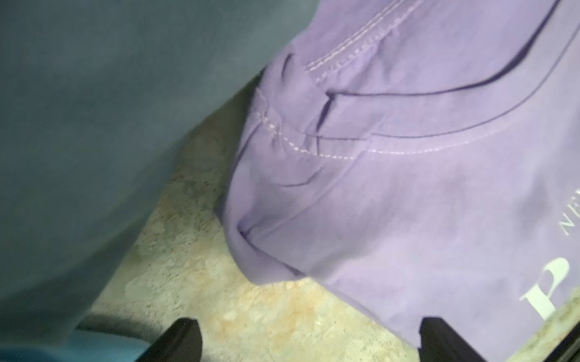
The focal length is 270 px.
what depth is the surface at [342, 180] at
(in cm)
Approx. 11.8 centimetres
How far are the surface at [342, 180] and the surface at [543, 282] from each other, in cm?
Approx. 14.3 centimetres
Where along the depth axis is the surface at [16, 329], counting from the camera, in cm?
Approx. 9.2 centimetres
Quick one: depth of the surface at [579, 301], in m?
Approx. 0.201 metres
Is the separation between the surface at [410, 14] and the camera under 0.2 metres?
Yes
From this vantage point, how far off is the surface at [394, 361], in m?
Approx. 0.175 metres
